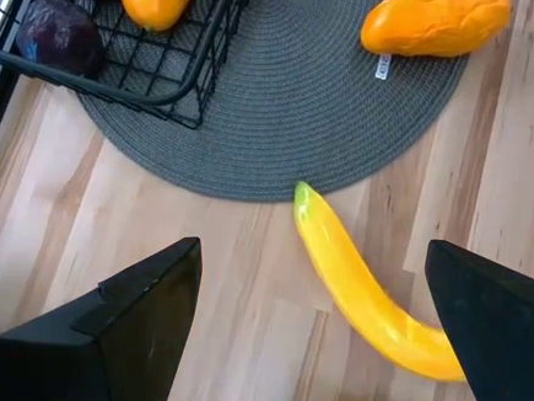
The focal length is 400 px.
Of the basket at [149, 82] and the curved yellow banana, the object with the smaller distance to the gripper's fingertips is the curved yellow banana.
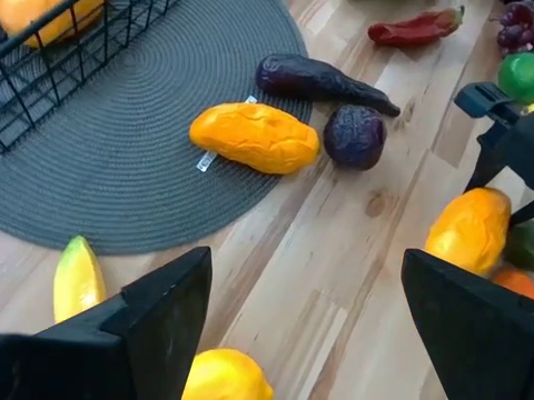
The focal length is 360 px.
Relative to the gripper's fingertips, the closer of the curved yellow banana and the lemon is the lemon.
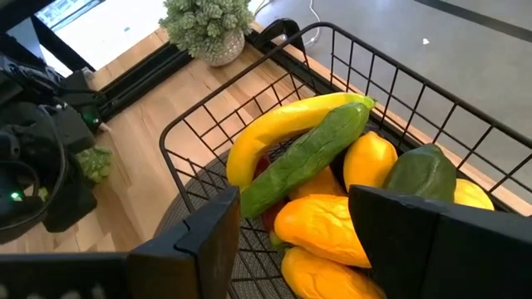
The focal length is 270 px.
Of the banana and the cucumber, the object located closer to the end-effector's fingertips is the cucumber.
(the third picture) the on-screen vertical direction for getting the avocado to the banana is up
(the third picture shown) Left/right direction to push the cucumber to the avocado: right.
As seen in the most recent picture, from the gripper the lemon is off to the right.
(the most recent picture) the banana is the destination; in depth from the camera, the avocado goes farther
